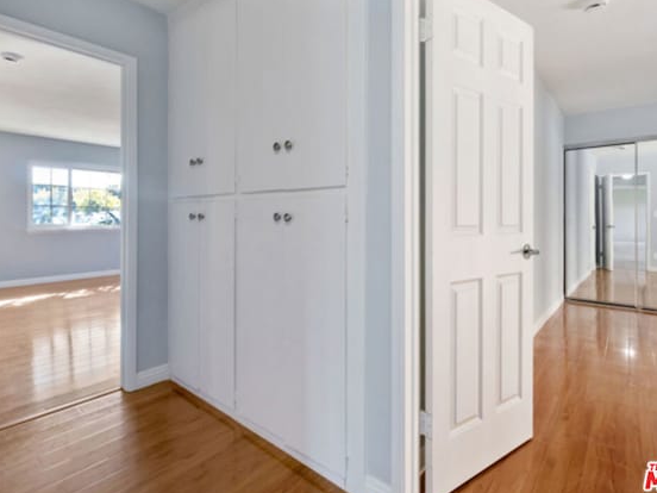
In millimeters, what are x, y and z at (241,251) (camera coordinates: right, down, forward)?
(-462, 29, 1962)

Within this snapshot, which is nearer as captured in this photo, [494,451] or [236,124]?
[494,451]

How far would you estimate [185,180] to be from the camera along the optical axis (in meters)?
2.36

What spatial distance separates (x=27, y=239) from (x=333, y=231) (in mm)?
6649

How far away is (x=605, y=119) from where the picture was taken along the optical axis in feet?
15.5

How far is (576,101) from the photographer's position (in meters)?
4.40

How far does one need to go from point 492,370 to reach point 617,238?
218 inches

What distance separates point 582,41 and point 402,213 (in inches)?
109

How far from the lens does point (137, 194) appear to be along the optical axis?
2363 mm

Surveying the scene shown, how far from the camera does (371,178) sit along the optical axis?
144cm

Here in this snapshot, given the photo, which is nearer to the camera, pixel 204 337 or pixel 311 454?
pixel 311 454

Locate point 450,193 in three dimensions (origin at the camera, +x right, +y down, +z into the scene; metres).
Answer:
(0.48, -0.21, 1.48)

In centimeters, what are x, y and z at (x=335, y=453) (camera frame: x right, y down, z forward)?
(3, 86, 155)

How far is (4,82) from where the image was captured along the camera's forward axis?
3.78 m

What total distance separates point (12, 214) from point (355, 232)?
6.78 m

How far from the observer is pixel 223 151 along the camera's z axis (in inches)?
81.7

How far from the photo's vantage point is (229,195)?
2040 millimetres

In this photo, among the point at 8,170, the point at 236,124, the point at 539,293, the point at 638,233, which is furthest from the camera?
the point at 8,170

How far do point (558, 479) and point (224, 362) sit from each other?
65.0 inches

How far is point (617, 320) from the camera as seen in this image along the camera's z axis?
13.2 feet

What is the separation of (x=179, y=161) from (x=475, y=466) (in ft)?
7.61

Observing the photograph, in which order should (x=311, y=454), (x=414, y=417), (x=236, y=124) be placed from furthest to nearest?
(x=236, y=124) > (x=311, y=454) > (x=414, y=417)

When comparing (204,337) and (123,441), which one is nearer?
(123,441)
